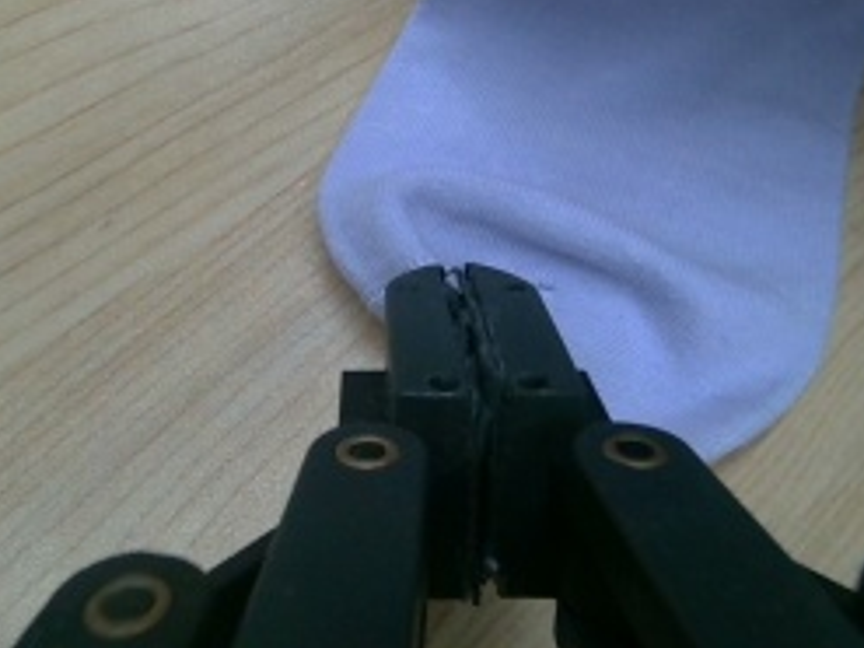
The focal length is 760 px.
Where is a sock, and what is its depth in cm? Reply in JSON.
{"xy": [603, 124], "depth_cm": 12.1}
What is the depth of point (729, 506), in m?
0.061
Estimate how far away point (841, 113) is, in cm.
13.8
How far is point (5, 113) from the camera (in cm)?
13.1
